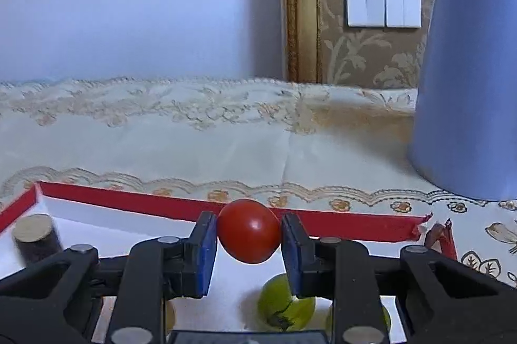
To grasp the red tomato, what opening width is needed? Approx. 2.4 cm.
